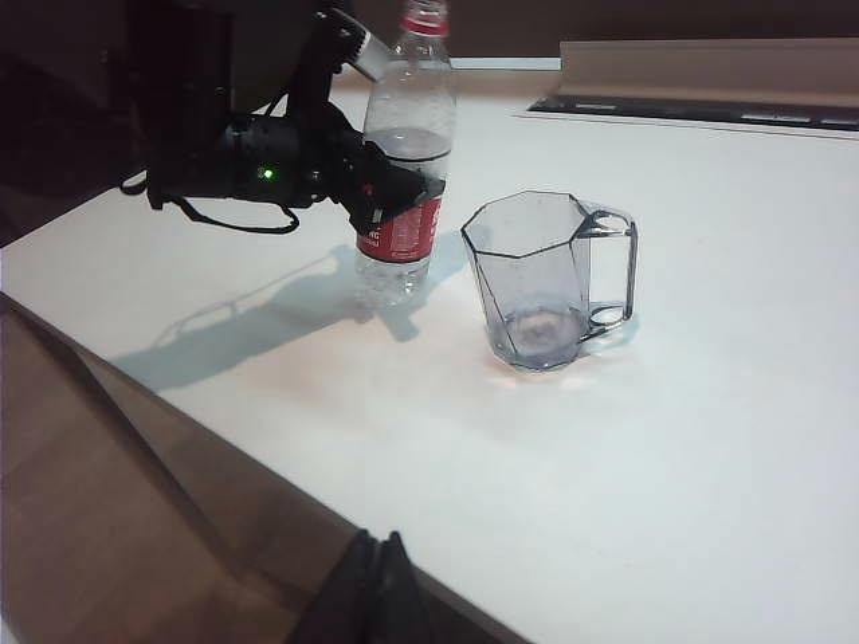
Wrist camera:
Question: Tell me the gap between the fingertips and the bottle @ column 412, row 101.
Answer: 36.6 centimeters

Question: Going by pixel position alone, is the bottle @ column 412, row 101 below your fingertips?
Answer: no

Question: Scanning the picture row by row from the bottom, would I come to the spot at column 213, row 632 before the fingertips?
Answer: yes

